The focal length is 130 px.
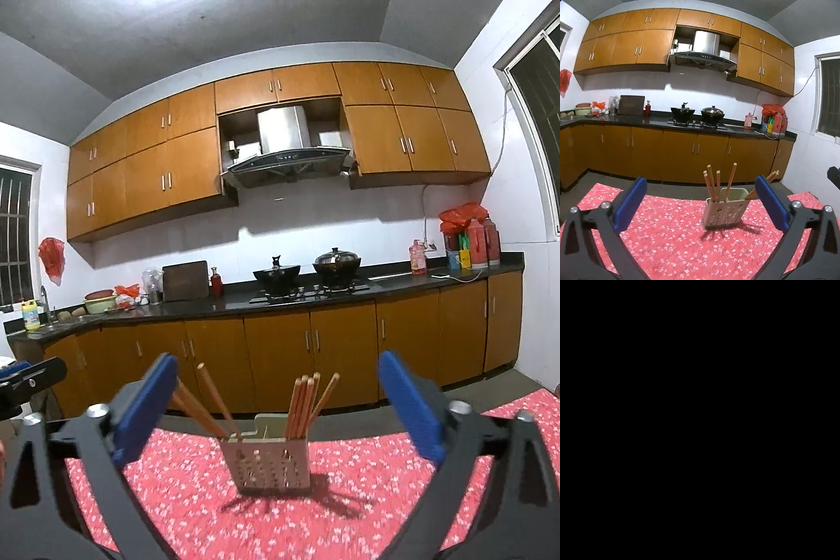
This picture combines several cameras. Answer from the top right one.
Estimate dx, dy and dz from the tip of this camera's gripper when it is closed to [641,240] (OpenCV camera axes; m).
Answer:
(-0.178, 0.264, 0.151)

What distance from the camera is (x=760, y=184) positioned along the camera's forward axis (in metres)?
0.101

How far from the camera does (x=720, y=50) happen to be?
5.768 feet

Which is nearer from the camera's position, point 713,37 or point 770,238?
point 770,238

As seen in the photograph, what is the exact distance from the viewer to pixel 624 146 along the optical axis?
137.1 centimetres

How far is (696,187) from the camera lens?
5.372 feet

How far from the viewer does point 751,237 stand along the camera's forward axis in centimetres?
33.9

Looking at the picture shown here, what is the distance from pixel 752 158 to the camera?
65.37 inches

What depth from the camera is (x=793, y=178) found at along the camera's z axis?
5.399ft

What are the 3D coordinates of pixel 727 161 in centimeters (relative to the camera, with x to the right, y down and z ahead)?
(33.9, 26.9, 161.4)

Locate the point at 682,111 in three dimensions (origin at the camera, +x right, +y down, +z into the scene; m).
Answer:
(-0.208, -0.335, 1.538)

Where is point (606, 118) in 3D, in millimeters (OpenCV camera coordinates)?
(-1217, -286, 1402)

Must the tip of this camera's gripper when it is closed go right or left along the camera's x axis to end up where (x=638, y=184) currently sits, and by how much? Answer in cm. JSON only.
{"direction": "left", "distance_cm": 5.2}

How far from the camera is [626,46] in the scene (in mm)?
1221

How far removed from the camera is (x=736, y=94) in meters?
1.978

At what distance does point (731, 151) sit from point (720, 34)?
1633mm

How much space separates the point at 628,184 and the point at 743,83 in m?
2.179

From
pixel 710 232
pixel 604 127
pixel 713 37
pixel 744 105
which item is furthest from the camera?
pixel 744 105

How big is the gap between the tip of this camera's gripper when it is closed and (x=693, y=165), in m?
1.454

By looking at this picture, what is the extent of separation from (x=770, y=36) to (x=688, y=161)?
230.3 cm

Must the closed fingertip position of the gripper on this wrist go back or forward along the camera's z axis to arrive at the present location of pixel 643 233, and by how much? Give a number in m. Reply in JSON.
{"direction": "forward", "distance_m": 0.181}

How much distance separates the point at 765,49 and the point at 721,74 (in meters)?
0.853

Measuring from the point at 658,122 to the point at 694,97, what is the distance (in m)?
0.715

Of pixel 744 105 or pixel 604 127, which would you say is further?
pixel 744 105

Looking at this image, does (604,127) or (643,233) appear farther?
(604,127)

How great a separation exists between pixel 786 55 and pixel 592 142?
3.209m

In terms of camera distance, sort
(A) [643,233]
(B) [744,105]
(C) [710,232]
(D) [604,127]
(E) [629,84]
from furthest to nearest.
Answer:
(B) [744,105]
(E) [629,84]
(D) [604,127]
(C) [710,232]
(A) [643,233]
